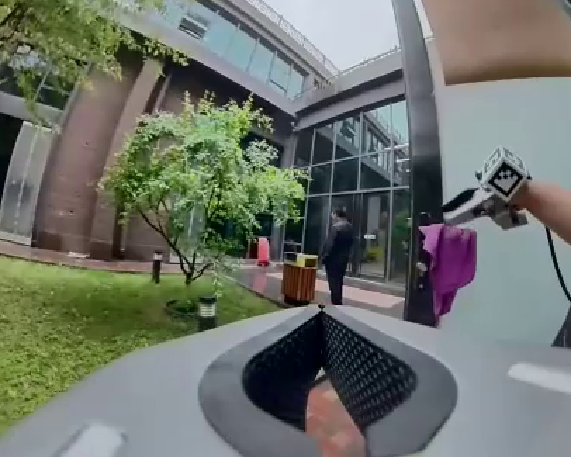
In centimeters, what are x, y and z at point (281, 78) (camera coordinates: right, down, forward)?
(-28.0, -558.4, 683.2)

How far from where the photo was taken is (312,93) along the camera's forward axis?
6430 millimetres

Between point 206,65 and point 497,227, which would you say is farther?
point 206,65

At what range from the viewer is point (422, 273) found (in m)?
0.468

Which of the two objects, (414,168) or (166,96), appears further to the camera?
(166,96)

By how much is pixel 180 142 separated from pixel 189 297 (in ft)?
7.042

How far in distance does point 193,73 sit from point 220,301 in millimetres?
6461

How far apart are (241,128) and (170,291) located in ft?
8.679

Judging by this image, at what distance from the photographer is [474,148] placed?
39.5cm

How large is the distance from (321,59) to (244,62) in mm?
2670

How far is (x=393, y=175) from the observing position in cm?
514.6

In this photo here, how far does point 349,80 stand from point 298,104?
84.64 inches

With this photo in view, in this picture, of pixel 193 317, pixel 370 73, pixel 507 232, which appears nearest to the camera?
pixel 507 232

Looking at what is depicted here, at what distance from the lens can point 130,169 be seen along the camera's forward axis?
203.3 centimetres

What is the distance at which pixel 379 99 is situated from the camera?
16.067ft

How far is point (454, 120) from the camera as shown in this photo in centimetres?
42.5

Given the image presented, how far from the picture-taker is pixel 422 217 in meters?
0.476

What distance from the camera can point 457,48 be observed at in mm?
389

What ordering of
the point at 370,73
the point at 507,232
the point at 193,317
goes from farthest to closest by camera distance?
the point at 370,73, the point at 193,317, the point at 507,232

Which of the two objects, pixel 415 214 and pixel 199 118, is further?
pixel 199 118

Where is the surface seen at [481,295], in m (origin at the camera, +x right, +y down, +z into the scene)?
(0.451, 0.173, 0.368)

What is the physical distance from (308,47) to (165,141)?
6604 mm

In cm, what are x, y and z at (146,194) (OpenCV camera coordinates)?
(-143.1, -31.9, 202.1)
